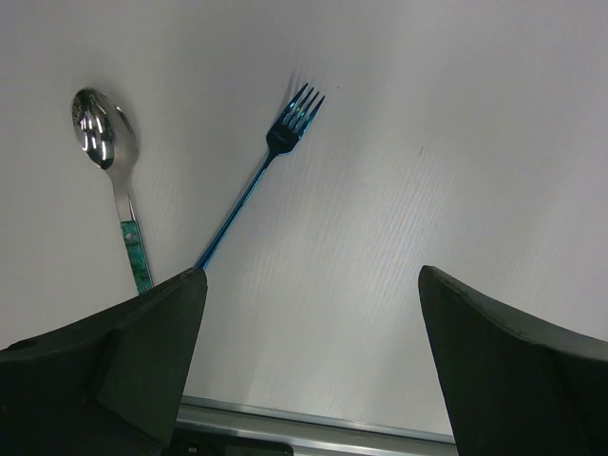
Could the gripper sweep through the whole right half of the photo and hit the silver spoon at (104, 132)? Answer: no
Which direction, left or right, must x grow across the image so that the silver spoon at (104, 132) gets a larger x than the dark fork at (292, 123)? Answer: left
